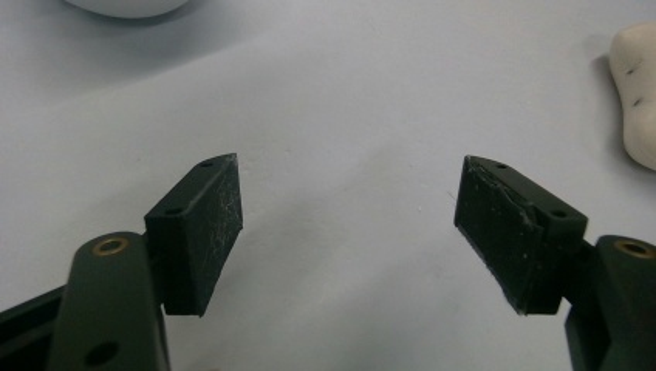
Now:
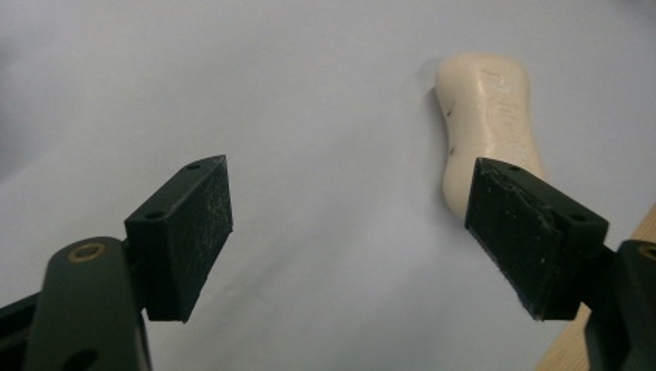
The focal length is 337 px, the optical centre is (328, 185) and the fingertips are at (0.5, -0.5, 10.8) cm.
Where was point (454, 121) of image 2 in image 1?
[639, 76]
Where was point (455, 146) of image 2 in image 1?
[643, 97]
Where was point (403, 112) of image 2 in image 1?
[572, 70]
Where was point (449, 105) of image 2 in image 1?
[633, 63]
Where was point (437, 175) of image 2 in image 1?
[611, 126]
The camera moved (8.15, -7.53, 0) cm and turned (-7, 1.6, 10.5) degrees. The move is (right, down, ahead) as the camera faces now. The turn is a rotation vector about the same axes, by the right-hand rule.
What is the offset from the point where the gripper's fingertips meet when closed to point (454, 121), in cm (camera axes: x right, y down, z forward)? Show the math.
Match in image 1: (639, 76)
Lens distortion: small
With the camera's turn undone = (639, 76) rotated by (7, -1.6, -10.5) degrees = (610, -25)
Disparity in x = 610 - 454 = 156 px
Pixels from centre = 610 - 328 = 282 px
Depth = (focal length * move right - pixels from centre * move ahead) / disparity = (337 * 8.15 - 282 * 0) / 156 = (2746.55 - 0) / 156 = 2746.55 / 156 = 17.6 cm
Right of the camera = (x - centre x) * depth / focal length = (454 - 328) * 17.6 / 337 = 6.6 cm
Down from the camera = (y - centre y) * depth / focal length = (121 - 185) * 17.6 / 337 = -3.3 cm
Offset = (right, down, depth) - fingertips = (6.6, -3.3, 17.6) - (0.5, -0.5, 10.8) = (6.1, -2.8, 6.8) cm
Between the fingers? no
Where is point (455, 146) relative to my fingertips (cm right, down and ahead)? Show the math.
Match in image 1: (643, 97)
Lens distortion: small
With the camera's turn undone = (643, 97) rotated by (7, -1.6, -10.5) degrees = (616, -3)
Disparity in x = 616 - 455 = 161 px
Pixels from centre = 616 - 328 = 288 px
Depth = (focal length * move right - pixels from centre * move ahead) / disparity = (337 * 8.15 - 288 * 0) / 161 = (2746.55 - 0) / 161 = 2746.55 / 161 = 17.1 cm
Right of the camera = (x - centre x) * depth / focal length = (455 - 328) * 17.1 / 337 = 6.4 cm
Down from the camera = (y - centre y) * depth / focal length = (146 - 185) * 17.1 / 337 = -2.0 cm
Offset = (right, down, depth) - fingertips = (6.4, -2.0, 17.1) - (0.5, -0.5, 10.8) = (5.9, -1.5, 6.3) cm
Between the fingers? no
